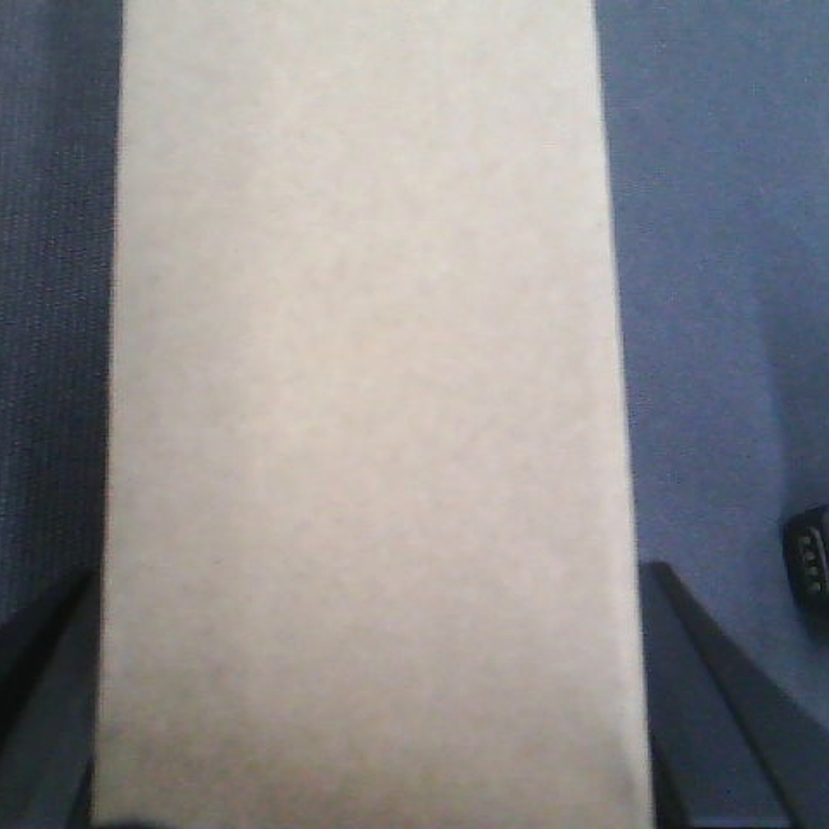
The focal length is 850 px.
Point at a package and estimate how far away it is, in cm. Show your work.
Location: (360, 398)
Edge pixels: (111, 414), (624, 414)
Span in the image = 624 - 111 = 513 px
Physical span ≈ 4.9 cm
Depth = focal length · physical span / span in the image = 850 · 4.9 / 513 = 8.1 cm
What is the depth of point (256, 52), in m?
0.089
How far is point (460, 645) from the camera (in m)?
0.076
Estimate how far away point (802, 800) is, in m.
0.065
